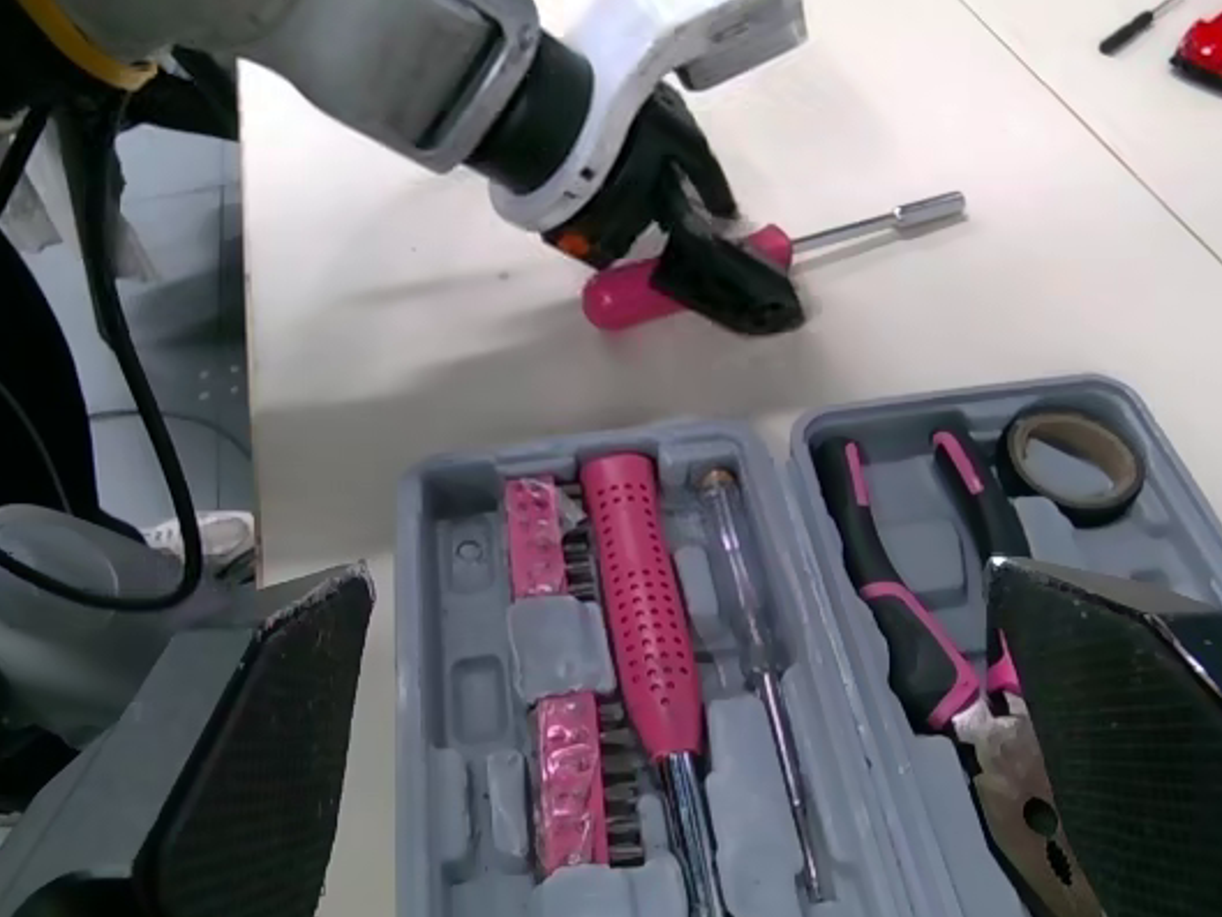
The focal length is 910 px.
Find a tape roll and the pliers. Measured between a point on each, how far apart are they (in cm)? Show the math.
Tape roll: at (1070, 430), depth ≈ 30.0 cm
Pliers: at (948, 701), depth ≈ 24.3 cm
Offset across the image ≈ 10.1 cm
Depth offset = 30.0 - 24.3 = 5.7 cm
Distance = sqrt(offset across the image^2 + depth offset^2) = sqrt(10.1^2 + 5.7^2) = 11.6 cm
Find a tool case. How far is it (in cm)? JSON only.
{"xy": [920, 911], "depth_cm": 21.5}
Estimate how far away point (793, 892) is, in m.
0.220
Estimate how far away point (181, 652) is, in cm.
7.3
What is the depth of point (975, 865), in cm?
22.1
